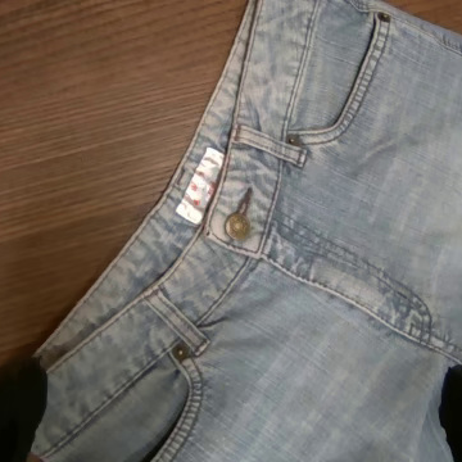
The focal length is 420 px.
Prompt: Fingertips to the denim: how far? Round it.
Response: 0.27 meters

